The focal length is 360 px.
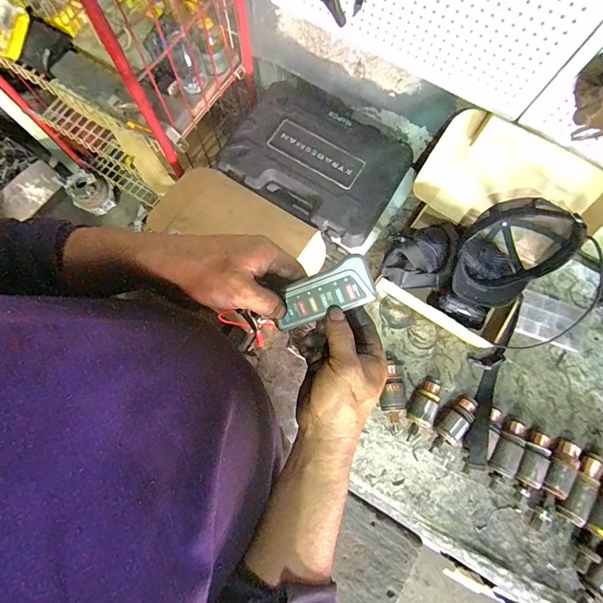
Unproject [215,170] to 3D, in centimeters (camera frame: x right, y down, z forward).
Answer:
(-18.7, -28.4, 78.4)

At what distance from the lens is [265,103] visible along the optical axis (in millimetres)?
823

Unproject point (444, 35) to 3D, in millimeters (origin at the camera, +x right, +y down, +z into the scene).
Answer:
(226, -419, 568)

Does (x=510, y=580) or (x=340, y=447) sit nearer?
(x=340, y=447)

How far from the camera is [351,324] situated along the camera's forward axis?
0.38 metres

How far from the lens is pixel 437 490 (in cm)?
74.4

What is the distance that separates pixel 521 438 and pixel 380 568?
0.41 meters

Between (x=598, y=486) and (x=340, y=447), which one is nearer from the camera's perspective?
(x=340, y=447)

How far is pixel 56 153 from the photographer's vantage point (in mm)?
1321

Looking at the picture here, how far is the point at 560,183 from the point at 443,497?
0.66m

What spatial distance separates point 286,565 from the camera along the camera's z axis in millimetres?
289

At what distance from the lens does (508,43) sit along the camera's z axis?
53.2 cm

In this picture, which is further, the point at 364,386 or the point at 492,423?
the point at 492,423

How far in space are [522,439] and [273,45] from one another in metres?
1.00

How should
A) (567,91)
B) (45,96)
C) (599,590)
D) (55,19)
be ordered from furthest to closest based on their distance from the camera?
(45,96) > (55,19) > (599,590) > (567,91)

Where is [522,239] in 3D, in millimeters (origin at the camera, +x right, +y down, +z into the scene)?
(461, -130, 752)

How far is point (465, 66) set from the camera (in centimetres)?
59.7

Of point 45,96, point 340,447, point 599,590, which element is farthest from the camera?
point 45,96

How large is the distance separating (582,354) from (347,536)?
25.74 inches

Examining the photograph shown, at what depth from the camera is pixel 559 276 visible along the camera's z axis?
0.84 metres

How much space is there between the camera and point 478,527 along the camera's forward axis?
732mm

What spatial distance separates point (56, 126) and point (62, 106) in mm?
63

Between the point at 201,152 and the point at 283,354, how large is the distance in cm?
57.0
